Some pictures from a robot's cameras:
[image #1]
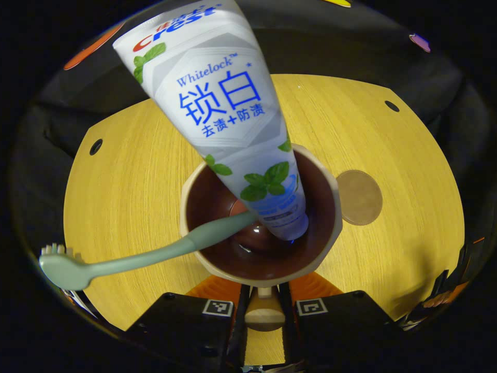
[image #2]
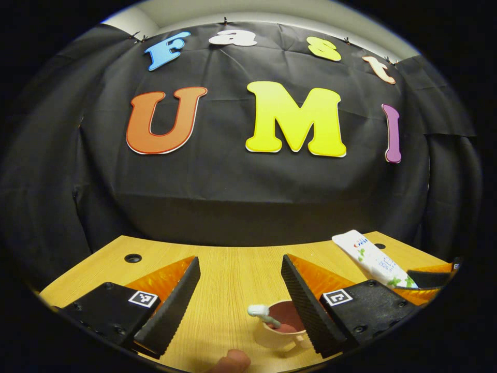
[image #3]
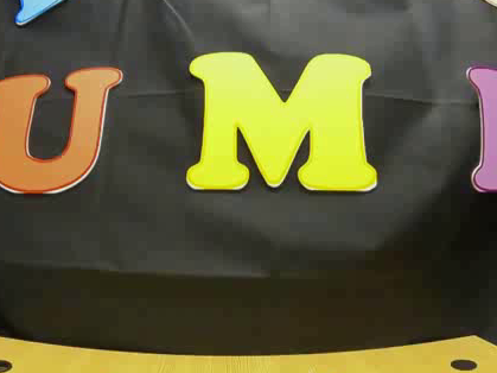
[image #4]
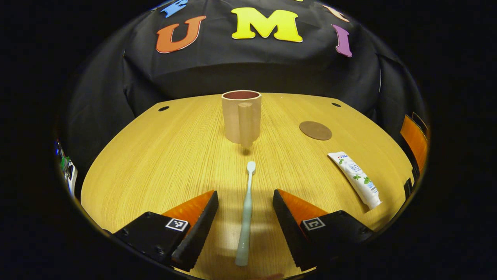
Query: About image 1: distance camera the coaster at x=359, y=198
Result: The coaster at x=359, y=198 is at a depth of 19.5 cm.
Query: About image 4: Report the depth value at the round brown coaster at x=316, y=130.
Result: In camera coordinates, the round brown coaster at x=316, y=130 has a depth of 28.7 cm.
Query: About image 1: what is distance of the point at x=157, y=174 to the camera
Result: The depth of the point at x=157, y=174 is 23.2 cm.
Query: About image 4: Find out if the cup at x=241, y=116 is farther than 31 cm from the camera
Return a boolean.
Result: false
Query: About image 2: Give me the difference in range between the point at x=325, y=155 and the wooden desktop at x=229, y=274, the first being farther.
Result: Subtracting the depth of the wooden desktop at x=229, y=274 from that of the point at x=325, y=155 gives 16.1 cm.
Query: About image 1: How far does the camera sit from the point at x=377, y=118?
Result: The z-distance from the camera to the point at x=377, y=118 is 24.5 cm.
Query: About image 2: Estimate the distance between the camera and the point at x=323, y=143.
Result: Seen from the camera, the point at x=323, y=143 lies at a depth of 49.7 cm.
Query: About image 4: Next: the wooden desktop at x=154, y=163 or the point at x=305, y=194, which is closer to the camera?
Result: Of the two, the wooden desktop at x=154, y=163 and the point at x=305, y=194, the one nearest the camera is the point at x=305, y=194.
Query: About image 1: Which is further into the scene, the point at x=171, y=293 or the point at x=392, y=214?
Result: Comparing the point at x=171, y=293 with the point at x=392, y=214, the object at greater depth is the point at x=392, y=214.
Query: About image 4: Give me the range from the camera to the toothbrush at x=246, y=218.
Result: Relative to the camera, the toothbrush at x=246, y=218 sits at a depth of 12.2 cm.
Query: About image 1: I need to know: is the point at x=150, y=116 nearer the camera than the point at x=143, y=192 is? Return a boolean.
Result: false
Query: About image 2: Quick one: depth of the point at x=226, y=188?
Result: The point at x=226, y=188 has a depth from the camera of 47.6 cm.
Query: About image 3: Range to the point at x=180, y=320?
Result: The point at x=180, y=320 sits 61.9 cm from the camera.
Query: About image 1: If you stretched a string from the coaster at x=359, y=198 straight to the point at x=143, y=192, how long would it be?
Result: In the real scene, the coaster at x=359, y=198 and the point at x=143, y=192 are separated by 32.3 cm, point to point.
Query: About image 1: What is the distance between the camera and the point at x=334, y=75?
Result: The distance from the camera to the point at x=334, y=75 is 29.6 cm.
